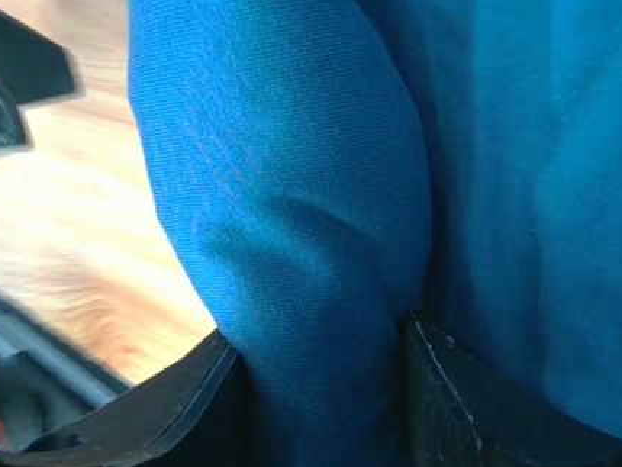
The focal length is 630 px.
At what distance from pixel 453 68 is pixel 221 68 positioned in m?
0.05

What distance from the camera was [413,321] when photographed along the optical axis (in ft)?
0.42

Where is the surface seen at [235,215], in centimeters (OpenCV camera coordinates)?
(-1.3, -0.3, 11.3)

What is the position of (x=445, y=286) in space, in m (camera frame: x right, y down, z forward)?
(0.029, 0.012, 0.134)

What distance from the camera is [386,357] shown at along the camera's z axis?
119 mm

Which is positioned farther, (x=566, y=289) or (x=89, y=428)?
(x=566, y=289)

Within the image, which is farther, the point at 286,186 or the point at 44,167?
the point at 44,167

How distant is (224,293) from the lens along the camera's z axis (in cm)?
11.4

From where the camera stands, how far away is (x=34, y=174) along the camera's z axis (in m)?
0.31

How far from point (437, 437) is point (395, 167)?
49 millimetres

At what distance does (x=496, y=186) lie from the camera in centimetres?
12.3

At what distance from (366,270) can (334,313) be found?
1.0cm

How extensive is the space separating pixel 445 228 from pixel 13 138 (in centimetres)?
8.7

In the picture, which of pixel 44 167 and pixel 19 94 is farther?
pixel 44 167

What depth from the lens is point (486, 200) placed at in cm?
12.5

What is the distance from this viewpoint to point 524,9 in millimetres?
113

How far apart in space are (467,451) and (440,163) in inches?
2.83

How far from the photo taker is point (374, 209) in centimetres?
11.4

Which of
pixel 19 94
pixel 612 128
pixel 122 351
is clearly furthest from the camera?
pixel 122 351

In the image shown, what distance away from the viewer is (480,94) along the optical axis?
0.404 feet

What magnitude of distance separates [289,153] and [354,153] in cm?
1.2

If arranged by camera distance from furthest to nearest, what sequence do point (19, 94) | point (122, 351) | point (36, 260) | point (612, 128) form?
point (36, 260) → point (122, 351) → point (19, 94) → point (612, 128)

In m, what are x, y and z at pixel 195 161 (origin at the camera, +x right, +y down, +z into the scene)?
(-0.021, -0.013, 0.117)
